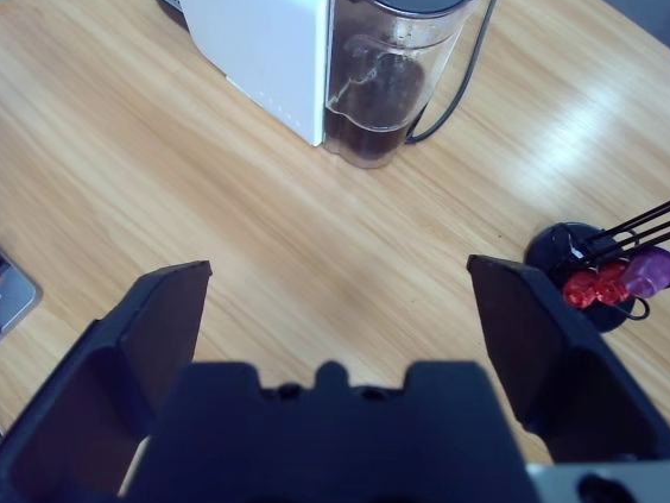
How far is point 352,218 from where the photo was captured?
1.161 feet

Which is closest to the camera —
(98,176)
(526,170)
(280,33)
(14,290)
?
(280,33)

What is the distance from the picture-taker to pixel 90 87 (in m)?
0.38

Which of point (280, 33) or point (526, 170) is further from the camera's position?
point (526, 170)

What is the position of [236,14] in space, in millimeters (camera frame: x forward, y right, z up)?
(296, -79, 189)

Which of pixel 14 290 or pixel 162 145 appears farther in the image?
pixel 162 145

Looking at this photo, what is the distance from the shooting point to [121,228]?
13.05 inches

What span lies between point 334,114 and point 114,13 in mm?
302

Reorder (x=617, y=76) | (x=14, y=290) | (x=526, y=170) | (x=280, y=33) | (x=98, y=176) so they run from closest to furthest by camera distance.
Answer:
1. (x=280, y=33)
2. (x=14, y=290)
3. (x=98, y=176)
4. (x=526, y=170)
5. (x=617, y=76)

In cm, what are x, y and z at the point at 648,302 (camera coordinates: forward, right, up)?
(34.9, 31.4, -5.1)

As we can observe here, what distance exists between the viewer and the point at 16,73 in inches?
14.79

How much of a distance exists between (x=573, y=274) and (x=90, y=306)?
1.417 feet

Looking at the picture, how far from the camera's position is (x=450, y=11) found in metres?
0.21

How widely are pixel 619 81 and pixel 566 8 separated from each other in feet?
0.39

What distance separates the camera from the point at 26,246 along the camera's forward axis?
31.9 cm

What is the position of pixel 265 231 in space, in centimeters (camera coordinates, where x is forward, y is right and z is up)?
(34.2, -6.7, 1.9)

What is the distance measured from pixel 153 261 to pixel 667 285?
1.338 ft

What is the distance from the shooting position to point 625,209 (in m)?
0.38

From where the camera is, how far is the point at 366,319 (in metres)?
0.32

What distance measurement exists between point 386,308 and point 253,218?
15.5 cm

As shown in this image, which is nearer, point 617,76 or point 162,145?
point 162,145

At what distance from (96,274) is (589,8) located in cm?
65.5

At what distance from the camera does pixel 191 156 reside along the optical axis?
36.1cm
